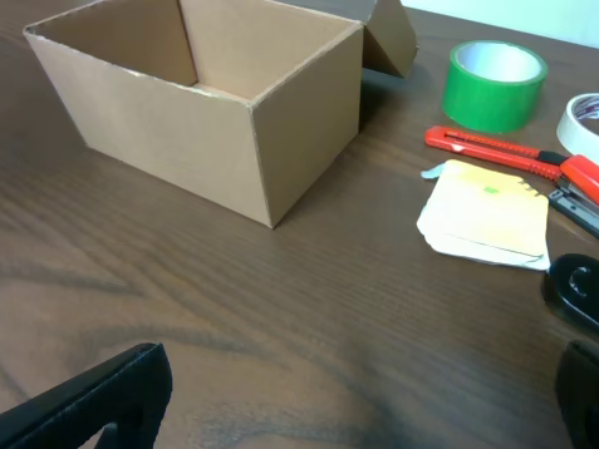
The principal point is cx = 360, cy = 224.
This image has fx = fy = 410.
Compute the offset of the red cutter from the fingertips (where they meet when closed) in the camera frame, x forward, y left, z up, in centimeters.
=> [18.6, -16.4, 5.1]
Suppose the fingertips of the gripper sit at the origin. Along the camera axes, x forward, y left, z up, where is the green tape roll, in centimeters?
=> [26.5, -12.1, 13.9]
